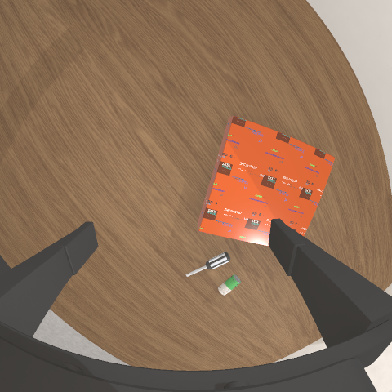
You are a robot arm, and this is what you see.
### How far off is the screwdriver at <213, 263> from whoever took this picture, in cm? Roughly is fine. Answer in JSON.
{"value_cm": 41}

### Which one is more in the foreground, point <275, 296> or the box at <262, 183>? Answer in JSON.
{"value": "box at <262, 183>"}

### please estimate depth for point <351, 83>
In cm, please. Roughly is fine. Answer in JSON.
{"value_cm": 31}

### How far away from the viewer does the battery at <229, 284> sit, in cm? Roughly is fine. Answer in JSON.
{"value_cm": 42}

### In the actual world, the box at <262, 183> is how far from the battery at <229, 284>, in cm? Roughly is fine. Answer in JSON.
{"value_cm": 24}

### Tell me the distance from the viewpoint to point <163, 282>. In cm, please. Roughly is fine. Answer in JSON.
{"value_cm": 45}

